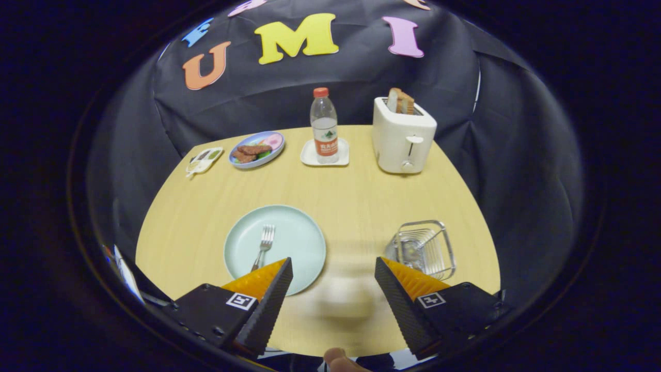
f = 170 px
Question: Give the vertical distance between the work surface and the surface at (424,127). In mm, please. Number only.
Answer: 160

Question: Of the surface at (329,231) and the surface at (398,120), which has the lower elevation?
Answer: surface at (329,231)

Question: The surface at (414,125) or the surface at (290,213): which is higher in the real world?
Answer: surface at (414,125)

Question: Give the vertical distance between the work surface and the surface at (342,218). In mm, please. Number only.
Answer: 0

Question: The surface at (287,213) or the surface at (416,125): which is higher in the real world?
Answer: surface at (416,125)

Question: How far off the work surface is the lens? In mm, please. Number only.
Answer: 295

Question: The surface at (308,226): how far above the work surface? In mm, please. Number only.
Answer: 15

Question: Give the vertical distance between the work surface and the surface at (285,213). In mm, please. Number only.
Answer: 17

